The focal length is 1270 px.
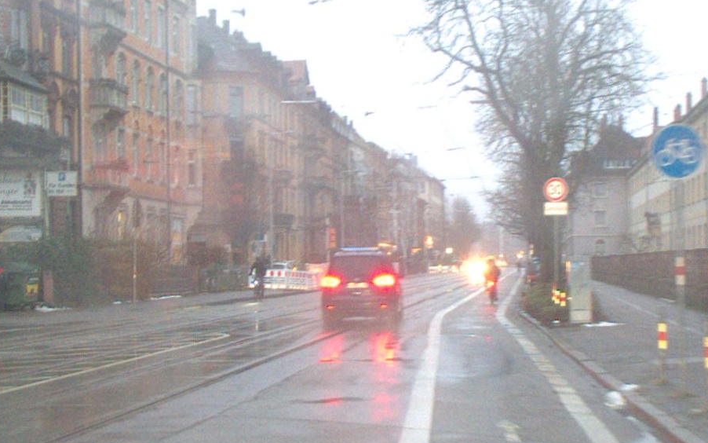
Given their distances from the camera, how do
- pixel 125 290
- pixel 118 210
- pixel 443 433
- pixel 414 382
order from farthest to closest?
pixel 118 210
pixel 125 290
pixel 414 382
pixel 443 433

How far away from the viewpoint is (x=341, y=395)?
14909 mm

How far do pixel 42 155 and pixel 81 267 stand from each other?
967cm

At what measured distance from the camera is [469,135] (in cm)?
3372

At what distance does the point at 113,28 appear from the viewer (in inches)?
2475

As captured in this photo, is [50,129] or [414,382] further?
[50,129]

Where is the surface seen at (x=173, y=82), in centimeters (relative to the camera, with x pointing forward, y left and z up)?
(7673, 1078, 796)

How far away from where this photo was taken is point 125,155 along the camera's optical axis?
68009mm

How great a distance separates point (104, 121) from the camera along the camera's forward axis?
64.5 metres

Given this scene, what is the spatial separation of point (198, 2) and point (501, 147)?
5014 cm

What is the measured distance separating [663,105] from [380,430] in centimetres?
514

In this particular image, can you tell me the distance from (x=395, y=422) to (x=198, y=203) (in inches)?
2690

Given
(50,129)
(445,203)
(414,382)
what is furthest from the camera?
(50,129)

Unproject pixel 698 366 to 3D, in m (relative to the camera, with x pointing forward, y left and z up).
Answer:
(13.99, -3.85, -1.54)

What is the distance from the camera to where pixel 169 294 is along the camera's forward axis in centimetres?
5340

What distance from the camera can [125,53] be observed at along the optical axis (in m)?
68.2

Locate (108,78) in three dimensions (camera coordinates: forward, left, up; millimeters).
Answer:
(62723, 11976, 6655)

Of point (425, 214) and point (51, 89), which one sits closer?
point (425, 214)

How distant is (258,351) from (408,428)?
57.4 m

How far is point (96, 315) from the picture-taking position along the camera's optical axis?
38.1 m

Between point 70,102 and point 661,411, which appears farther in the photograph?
point 70,102

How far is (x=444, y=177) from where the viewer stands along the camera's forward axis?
33.8m

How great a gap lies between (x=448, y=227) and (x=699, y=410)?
2150 centimetres
